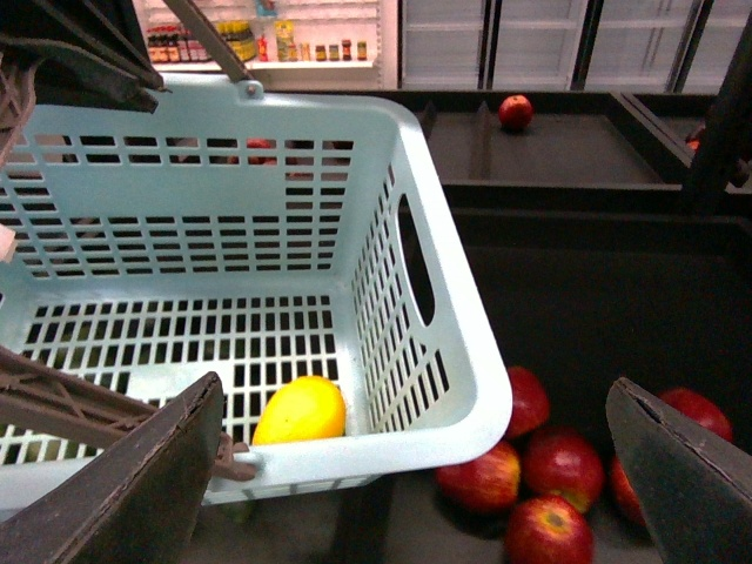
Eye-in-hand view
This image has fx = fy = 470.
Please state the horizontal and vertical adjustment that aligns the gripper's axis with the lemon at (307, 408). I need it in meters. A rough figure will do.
left by 0.06 meters, down by 0.18 meters
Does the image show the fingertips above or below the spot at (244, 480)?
above
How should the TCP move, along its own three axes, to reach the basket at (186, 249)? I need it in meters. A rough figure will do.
left by 0.18 meters, down by 0.11 meters, forward by 0.31 meters
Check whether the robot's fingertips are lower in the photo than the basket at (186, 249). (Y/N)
Y
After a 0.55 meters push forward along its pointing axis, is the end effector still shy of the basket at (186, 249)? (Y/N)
N
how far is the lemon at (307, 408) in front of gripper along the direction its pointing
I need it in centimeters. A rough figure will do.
approximately 17 centimeters
